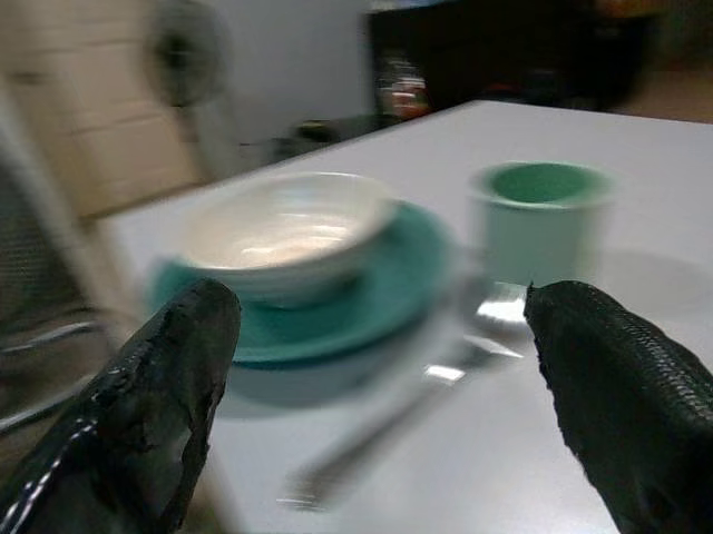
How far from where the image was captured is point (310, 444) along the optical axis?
237mm

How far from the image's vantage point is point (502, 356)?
0.276m

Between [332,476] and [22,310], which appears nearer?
[332,476]

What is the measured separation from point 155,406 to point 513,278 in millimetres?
265

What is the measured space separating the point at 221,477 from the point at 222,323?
171 millimetres

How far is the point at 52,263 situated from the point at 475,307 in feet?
2.807

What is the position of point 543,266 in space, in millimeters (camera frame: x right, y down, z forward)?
(120, 1, 292)

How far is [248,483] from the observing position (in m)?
0.223

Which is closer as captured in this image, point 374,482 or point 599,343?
point 599,343

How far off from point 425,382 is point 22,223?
87.1 centimetres

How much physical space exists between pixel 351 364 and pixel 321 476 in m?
0.075

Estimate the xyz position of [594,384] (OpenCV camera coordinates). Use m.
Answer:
(0.040, 0.020, 0.076)

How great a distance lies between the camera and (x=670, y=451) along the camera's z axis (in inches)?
2.40

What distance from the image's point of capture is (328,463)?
22.6cm

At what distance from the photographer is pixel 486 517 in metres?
0.199

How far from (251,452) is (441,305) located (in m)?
0.160

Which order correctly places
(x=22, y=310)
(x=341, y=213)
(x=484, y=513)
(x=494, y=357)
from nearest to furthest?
1. (x=484, y=513)
2. (x=494, y=357)
3. (x=341, y=213)
4. (x=22, y=310)

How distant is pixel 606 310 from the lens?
0.254ft

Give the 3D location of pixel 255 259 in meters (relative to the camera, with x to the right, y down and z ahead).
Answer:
(-0.077, -0.004, 0.346)

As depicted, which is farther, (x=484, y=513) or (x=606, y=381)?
(x=484, y=513)

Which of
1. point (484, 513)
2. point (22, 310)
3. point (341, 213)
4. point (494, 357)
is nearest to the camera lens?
point (484, 513)

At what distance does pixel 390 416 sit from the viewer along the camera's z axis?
246mm

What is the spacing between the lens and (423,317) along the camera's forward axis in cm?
31.4
